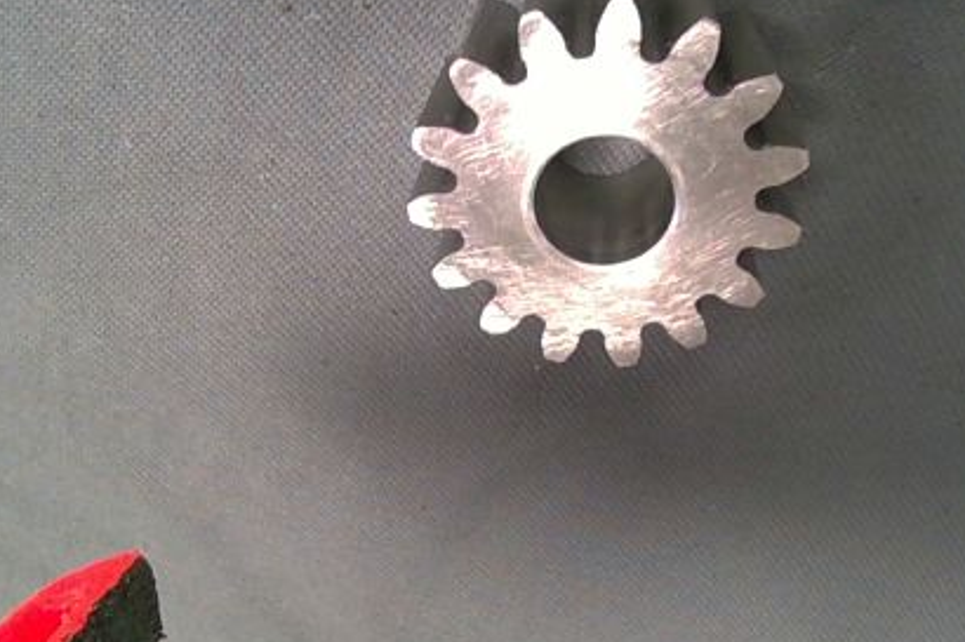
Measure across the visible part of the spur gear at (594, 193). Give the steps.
True span ≈ 4.1 cm
Opposite edges: (481, 319), (735, 39)
Span in pixels = √((735 - 481)² + (319 - 39)²) = 378 px
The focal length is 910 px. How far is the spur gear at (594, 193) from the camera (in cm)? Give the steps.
Depth = focal length · true span / span in pixels = 910 · 4.1 / 378 = 9.9 cm
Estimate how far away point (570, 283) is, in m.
0.102
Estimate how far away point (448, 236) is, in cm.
10.6
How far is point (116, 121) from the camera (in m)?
0.121
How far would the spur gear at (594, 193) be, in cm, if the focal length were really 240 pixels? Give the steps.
Depth = focal length · true span / span in pixels = 240 · 4.1 / 378 = 2.6 cm
